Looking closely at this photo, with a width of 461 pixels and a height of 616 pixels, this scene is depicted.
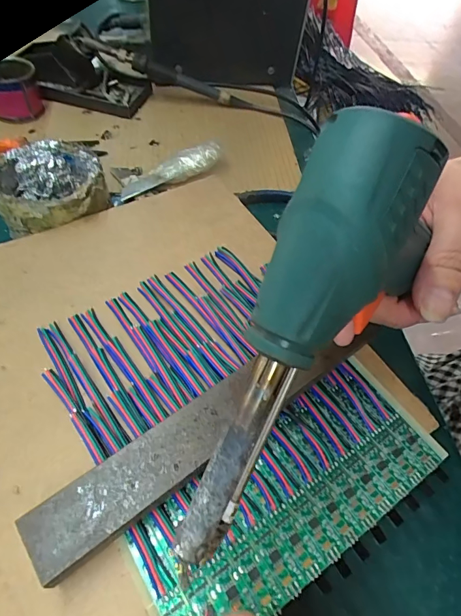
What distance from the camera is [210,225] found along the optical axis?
1.037 feet

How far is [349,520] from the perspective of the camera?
0.192 metres

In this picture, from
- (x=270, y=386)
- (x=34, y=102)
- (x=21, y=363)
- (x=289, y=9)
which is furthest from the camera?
(x=289, y=9)

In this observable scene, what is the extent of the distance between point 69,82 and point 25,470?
43.8 cm

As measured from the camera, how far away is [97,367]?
0.232 m

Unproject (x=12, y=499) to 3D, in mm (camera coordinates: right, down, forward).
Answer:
(-106, 93, 191)

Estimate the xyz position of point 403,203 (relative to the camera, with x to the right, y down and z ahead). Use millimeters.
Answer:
(55, -33, 123)

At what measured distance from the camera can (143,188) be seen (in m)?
0.381

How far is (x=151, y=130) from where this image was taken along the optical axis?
44.5cm

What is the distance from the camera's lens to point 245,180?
40.9 centimetres

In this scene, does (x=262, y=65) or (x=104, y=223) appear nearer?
(x=104, y=223)

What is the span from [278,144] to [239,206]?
0.168m

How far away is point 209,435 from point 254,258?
5.81 inches

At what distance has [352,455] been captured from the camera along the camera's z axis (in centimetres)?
21.1

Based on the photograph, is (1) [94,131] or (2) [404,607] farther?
(1) [94,131]

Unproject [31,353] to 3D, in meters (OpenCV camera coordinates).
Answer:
(-0.121, 0.028, 0.239)

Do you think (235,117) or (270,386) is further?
(235,117)

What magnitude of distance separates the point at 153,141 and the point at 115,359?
0.967 feet

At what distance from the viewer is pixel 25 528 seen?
0.166 metres

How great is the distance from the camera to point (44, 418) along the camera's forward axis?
216mm

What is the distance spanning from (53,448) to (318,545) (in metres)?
0.142

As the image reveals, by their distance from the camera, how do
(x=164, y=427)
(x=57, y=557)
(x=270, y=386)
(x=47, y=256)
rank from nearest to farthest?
(x=270, y=386) < (x=57, y=557) < (x=164, y=427) < (x=47, y=256)

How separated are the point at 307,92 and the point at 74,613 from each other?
196.9cm
